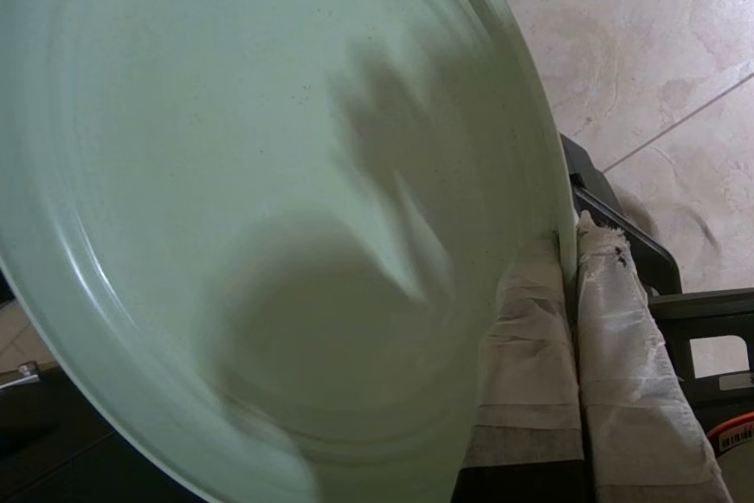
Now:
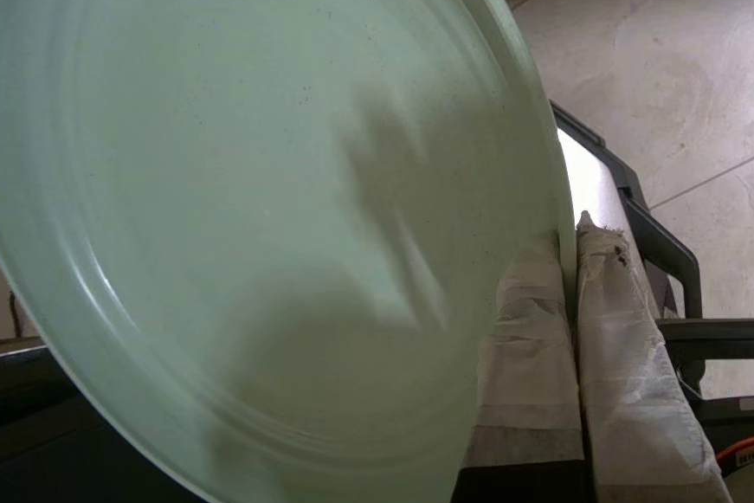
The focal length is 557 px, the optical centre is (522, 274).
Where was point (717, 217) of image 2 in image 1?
[640, 200]
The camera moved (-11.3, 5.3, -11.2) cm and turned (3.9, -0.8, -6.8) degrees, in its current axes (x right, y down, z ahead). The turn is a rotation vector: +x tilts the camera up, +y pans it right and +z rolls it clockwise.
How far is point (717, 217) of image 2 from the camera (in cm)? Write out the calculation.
Match in image 1: (640, 200)
Lens distortion: small
With the camera's turn undone = (640, 200) rotated by (-3.9, 0.8, 6.8) degrees = (653, 253)
Shift in x = 653 − 717 = -64 px
Pixels from centre = 653 − 522 = 131 px
Depth = (focal length × move right − pixels from centre × move ahead) ÷ shift = (557 × (-11.3) − 131 × (-11.2)) ÷ (-64) = (-6294.1 − (-1467.2)) ÷ (-64) = -4826.9 ÷ (-64) = 75.4 cm
